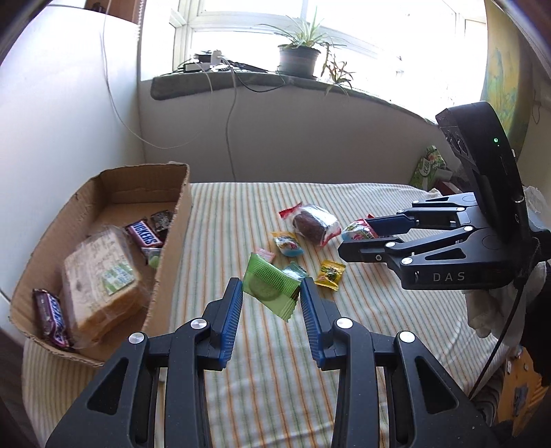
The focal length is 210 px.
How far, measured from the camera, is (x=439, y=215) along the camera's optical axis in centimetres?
14.2

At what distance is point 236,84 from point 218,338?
2.081 feet

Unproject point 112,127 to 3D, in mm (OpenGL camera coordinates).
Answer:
(-377, 240, -354)

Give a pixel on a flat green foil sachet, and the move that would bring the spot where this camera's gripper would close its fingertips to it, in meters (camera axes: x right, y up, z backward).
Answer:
(269, 288), offset (-0.001, 0.001, 0.015)

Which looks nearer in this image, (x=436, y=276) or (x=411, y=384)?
(x=411, y=384)

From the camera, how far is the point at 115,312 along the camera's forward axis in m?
0.127

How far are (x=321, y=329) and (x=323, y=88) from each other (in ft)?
2.288

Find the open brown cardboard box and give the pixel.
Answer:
(176, 238)

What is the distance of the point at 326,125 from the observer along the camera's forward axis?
2.094 ft

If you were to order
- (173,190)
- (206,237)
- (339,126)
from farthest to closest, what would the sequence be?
1. (339,126)
2. (173,190)
3. (206,237)

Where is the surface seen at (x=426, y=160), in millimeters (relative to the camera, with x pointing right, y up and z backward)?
(737, 325, -771)

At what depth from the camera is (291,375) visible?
141 mm

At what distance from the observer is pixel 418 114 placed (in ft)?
2.123

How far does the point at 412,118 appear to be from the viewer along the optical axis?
0.657m

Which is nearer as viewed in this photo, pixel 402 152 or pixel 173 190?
pixel 173 190

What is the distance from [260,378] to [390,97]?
6.295 feet

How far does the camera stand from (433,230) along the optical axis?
319 millimetres

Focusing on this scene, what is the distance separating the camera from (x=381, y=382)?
133mm

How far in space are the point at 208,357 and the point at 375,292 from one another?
211mm
